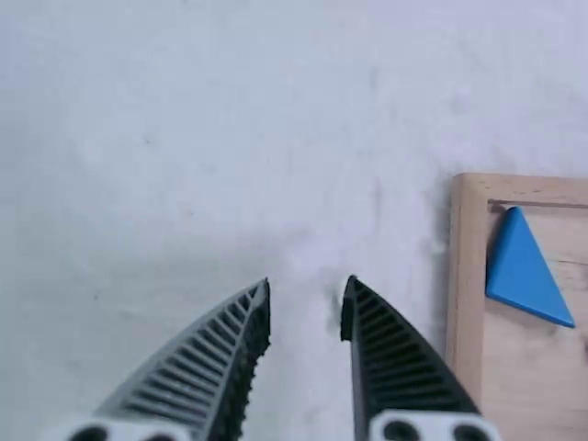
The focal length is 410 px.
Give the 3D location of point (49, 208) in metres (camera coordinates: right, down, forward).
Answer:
(-0.092, -0.005, 0.157)

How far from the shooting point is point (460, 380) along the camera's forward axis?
145mm

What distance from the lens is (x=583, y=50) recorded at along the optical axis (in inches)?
6.36

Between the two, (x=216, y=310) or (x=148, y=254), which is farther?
(x=148, y=254)

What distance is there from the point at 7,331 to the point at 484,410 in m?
0.177

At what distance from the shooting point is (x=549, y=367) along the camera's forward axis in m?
0.151

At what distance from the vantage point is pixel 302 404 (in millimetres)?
151

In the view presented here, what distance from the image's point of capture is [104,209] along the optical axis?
15.7 cm

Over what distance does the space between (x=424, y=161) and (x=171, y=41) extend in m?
0.109

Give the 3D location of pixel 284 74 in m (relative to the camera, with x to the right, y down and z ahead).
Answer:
(-0.004, -0.057, 0.161)

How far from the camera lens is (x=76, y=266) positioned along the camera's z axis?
0.510ft

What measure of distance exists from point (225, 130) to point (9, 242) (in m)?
0.091

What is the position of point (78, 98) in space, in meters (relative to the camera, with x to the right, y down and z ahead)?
(-0.083, -0.048, 0.161)

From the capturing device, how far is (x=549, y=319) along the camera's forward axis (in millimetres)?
147

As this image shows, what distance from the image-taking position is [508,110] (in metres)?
0.160

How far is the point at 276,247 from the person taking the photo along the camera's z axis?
6.13 inches

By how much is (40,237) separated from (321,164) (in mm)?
109

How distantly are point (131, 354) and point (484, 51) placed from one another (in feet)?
0.578

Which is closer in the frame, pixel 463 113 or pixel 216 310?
pixel 216 310

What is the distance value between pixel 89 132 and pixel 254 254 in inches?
3.11

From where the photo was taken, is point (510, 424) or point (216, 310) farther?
point (510, 424)
